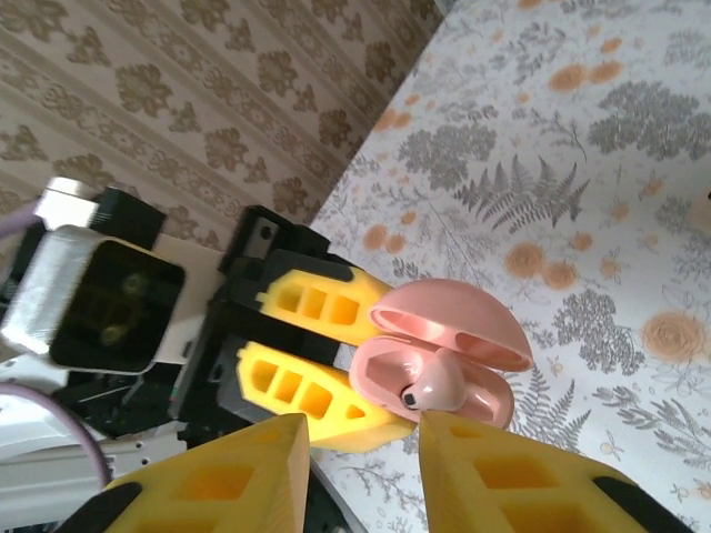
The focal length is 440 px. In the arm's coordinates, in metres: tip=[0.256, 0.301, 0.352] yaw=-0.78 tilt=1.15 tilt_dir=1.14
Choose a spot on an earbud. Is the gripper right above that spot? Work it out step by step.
Earbud: at (439, 383)
Where the gripper would land: (636, 513)
Offset right in the picture ≈ 0.005 m, after correcting for the viewing angle (in raw pixels, the point is left of the landing spot)
Offset up in the picture ≈ 0.016 m
Picture right, in the arm's axes = (cos(yaw), sin(yaw)) = (cos(-0.78), sin(-0.78)) = (0.711, -0.703)
Picture up, in the arm's axes = (-sin(yaw), cos(yaw)) = (0.703, 0.711)
Move = offset right * picture right + offset up * picture up = 0.005 * (0.711, -0.703) + 0.016 * (0.703, 0.711) = (0.015, 0.008) m
Target = tip + move = (0.256, 0.301) + (0.015, 0.008) = (0.271, 0.309) m
Length of the move = sqrt(0.015^2 + 0.008^2) = 0.017 m
Lined up (within 0.02 m)? 0.017 < 0.02, so yes
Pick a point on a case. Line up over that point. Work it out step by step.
Case: at (489, 394)
Where the gripper would land: (636, 513)
Offset right in the picture ≈ 0.013 m, after correcting for the viewing angle (in raw pixels, the point is left of the landing spot)
Offset up in the picture ≈ 0.015 m
Picture right, in the arm's axes = (cos(yaw), sin(yaw)) = (cos(-0.78), sin(-0.78)) = (0.711, -0.703)
Picture up, in the arm's axes = (-sin(yaw), cos(yaw)) = (0.703, 0.711)
Move = offset right * picture right + offset up * picture up = 0.013 * (0.711, -0.703) + 0.015 * (0.703, 0.711) = (0.020, 0.002) m
Target = tip + move = (0.256, 0.301) + (0.020, 0.002) = (0.276, 0.303) m
Length of the move = sqrt(0.020^2 + 0.002^2) = 0.02010 m
Lined up before moving (within 0.02 m)? 0.02010 >= 0.02, so no
